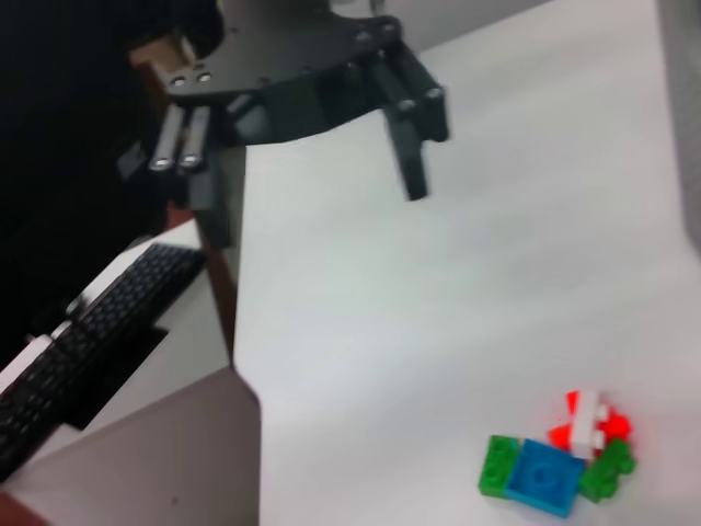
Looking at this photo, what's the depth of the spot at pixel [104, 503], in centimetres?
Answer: About 85.7 centimetres.
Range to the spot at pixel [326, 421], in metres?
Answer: About 0.422 metres.
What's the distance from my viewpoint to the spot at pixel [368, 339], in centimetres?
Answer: About 46.1 centimetres.
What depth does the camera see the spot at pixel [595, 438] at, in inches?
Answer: About 12.7 inches.
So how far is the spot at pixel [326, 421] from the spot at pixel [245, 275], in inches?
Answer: About 7.4 inches.
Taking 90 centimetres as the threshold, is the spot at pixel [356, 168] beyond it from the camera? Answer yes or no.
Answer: No.
